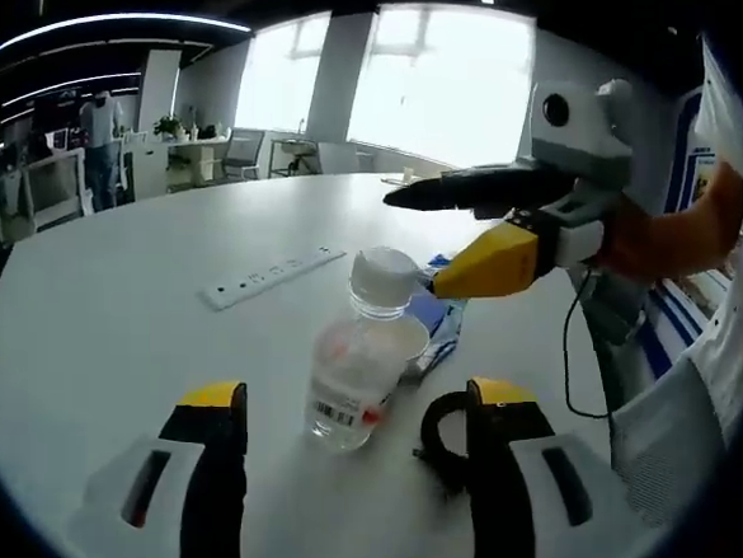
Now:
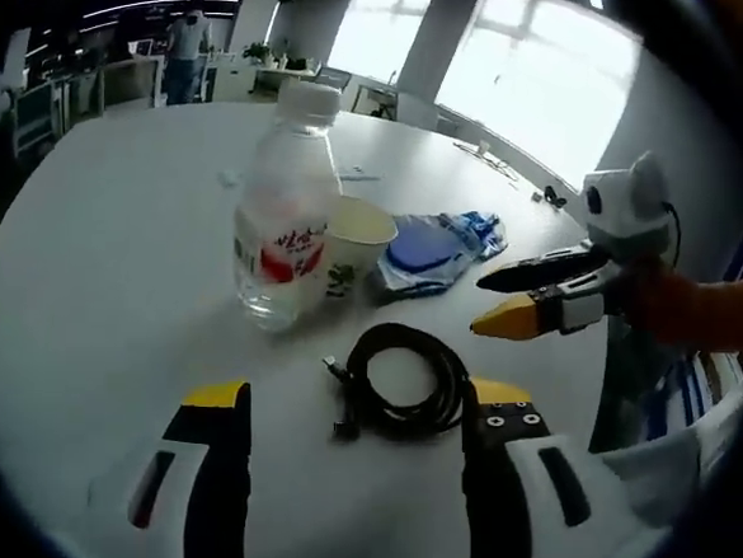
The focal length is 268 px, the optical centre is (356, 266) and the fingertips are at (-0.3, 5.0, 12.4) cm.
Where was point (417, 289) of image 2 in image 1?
[437, 358]
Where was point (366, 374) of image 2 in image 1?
[440, 437]
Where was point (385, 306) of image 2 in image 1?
[421, 386]
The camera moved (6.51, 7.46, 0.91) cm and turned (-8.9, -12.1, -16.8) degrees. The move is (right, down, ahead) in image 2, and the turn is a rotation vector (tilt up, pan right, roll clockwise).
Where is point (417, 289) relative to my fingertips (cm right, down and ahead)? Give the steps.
In image 1: (437, 358)
Lens distortion: too large to triangulate
Depth: about 28.7 cm
Right of the camera = (x - centre x) * depth / focal length = (417 - 356) * 28.7 / 268 = 6.5 cm
Down from the camera = (y - centre y) * depth / focal length = (289 - 266) * 28.7 / 268 = 2.5 cm
From the fingertips = (right, down, depth) - fingertips = (6.5, 2.5, 28.7) - (-0.3, 5.0, 12.4) = (6.8, -2.5, 16.3) cm
Is that point where the fingertips would close? no
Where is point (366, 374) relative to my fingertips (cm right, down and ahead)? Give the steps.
In image 1: (440, 437)
Lens distortion: too large to triangulate
Depth: about 18.6 cm
Right of the camera: about 0.7 cm
Down from the camera: about 7.9 cm
From the fingertips = (right, down, depth) - fingertips = (0.7, 7.9, 18.6) - (-0.3, 5.0, 12.4) = (1.0, 2.9, 6.2) cm
Is that point where the fingertips would close? no
